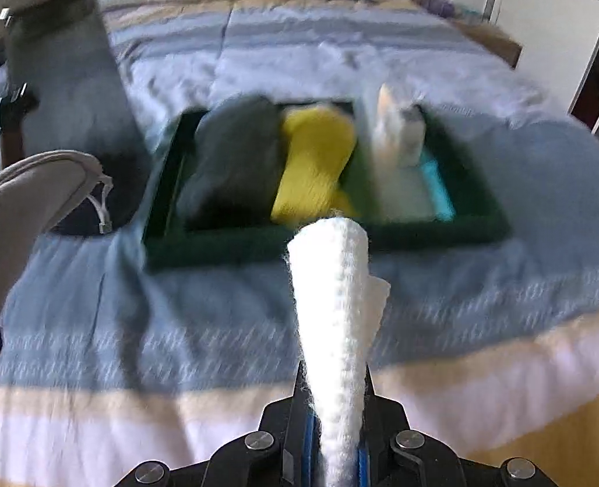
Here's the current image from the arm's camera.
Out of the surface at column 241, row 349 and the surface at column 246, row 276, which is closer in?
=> Comparing the surface at column 241, row 349 and the surface at column 246, row 276, the smaller distance from the camera belongs to the surface at column 241, row 349.
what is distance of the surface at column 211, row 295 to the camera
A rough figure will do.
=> The surface at column 211, row 295 lies at roughly 29 cm from the camera.
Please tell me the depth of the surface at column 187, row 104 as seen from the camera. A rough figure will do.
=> From the viewpoint of this photo, the surface at column 187, row 104 is 51 cm away.
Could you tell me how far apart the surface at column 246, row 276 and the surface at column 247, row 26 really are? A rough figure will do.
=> The distance of the surface at column 246, row 276 from the surface at column 247, row 26 is about 82 cm.
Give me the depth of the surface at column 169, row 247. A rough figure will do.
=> The camera's distance to the surface at column 169, row 247 comes out to 29 cm.
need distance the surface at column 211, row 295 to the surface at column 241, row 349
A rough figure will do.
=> The surface at column 211, row 295 and the surface at column 241, row 349 sit about 6 cm from each other.
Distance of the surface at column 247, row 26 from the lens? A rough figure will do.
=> As far as I can tell, the surface at column 247, row 26 is 85 cm from the camera.
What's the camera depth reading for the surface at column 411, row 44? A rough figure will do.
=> The z-distance from the camera to the surface at column 411, row 44 is 75 cm.
